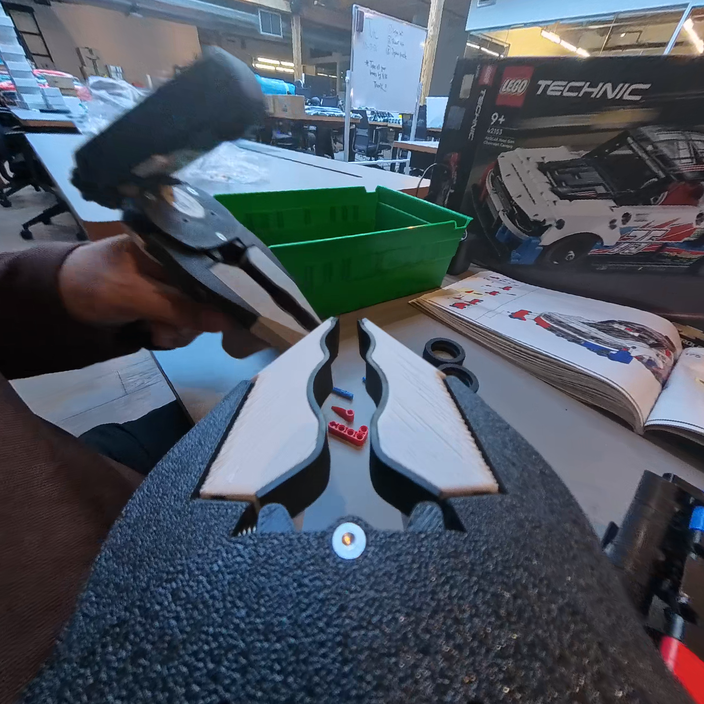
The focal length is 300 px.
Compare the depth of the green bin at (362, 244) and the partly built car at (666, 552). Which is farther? the green bin
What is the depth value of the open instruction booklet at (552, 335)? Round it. 33 centimetres
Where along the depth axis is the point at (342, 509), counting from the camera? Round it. 19 centimetres
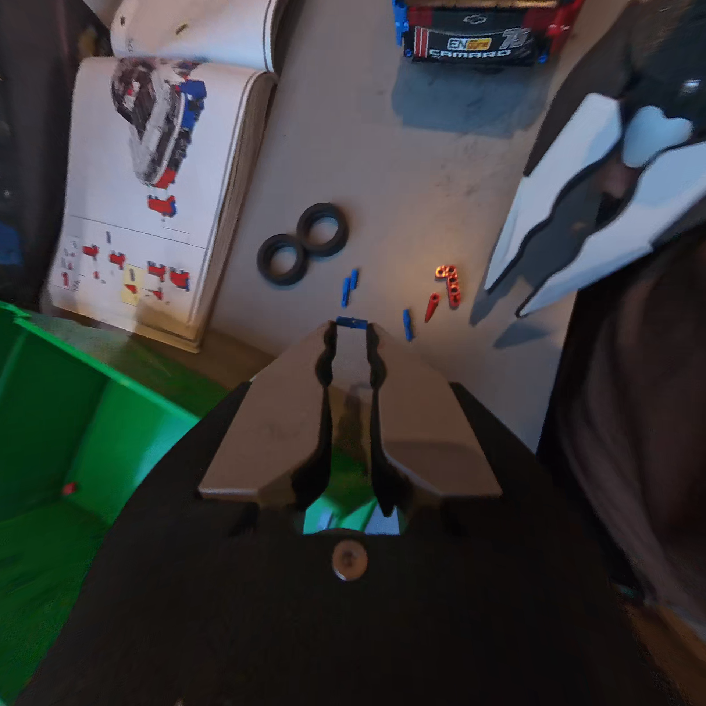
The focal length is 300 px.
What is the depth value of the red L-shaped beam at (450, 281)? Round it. 23 centimetres
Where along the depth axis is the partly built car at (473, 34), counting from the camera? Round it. 20 centimetres
